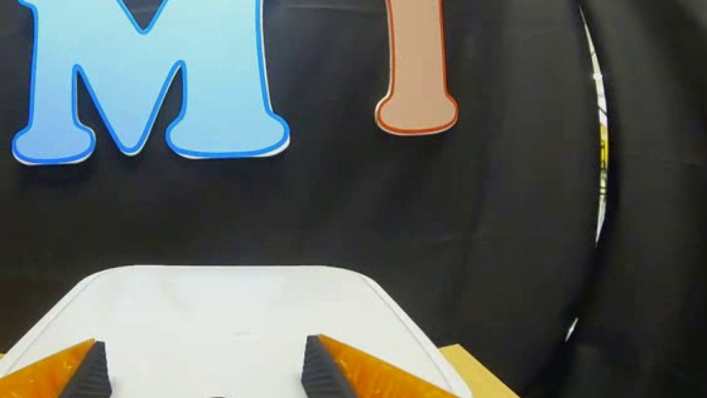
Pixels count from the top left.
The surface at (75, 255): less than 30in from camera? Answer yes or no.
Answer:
yes
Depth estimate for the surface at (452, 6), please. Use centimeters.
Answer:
55.5cm
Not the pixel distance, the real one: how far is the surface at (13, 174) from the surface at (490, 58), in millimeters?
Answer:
716mm
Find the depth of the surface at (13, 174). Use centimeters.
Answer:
36.1cm
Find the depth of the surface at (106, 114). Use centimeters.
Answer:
38.7cm
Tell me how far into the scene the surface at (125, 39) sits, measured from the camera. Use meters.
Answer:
0.377m
